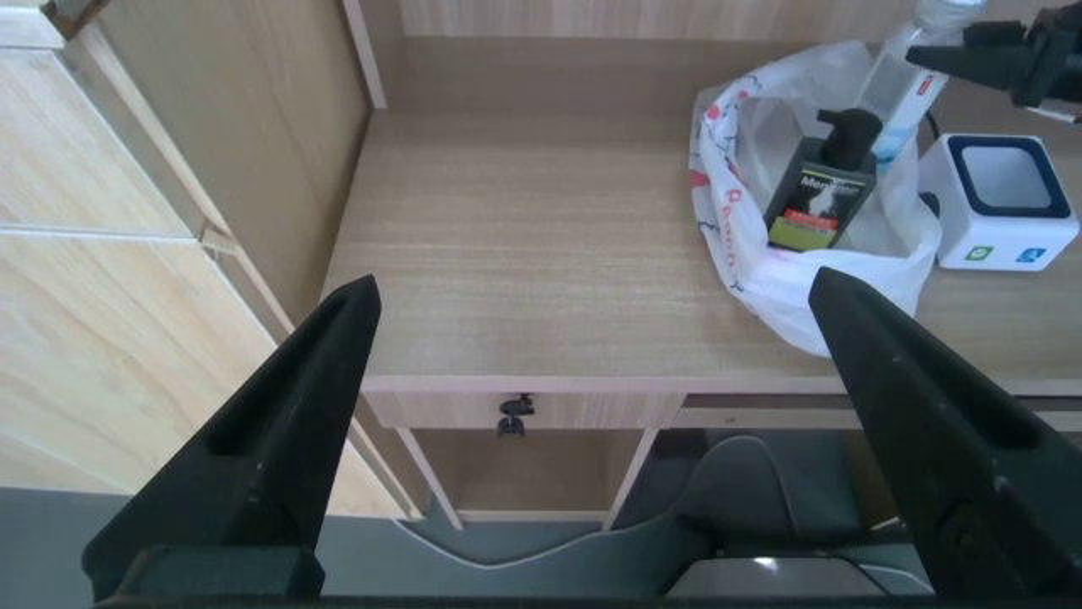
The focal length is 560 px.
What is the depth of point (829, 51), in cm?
55.5
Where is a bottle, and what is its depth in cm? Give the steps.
Position in the image: (829, 180)
Opposite edges: (789, 162), (865, 200)
Apparent size = √((865 − 789)² + (200 − 162)²) = 85 px
True size ≈ 6.4 cm
Distance = focal length × true size ÷ apparent size = 560 × 6.4 ÷ 85 = 42.2 cm
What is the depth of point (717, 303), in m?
0.464
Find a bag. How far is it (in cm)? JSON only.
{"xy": [753, 119], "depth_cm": 57.1}
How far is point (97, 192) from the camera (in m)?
0.324
